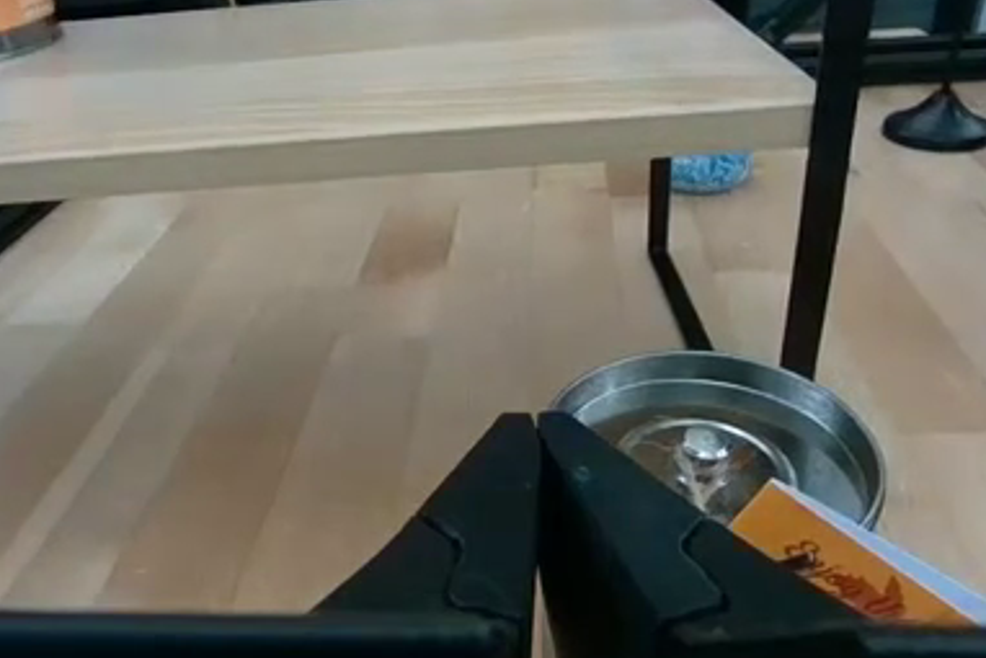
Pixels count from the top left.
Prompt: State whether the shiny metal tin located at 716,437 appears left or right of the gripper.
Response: Right.

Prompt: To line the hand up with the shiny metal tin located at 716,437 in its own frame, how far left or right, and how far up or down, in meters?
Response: Right: 0.055 meters and down: 0.045 meters.

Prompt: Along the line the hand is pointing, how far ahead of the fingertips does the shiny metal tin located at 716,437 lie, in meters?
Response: Approximately 0.085 meters.

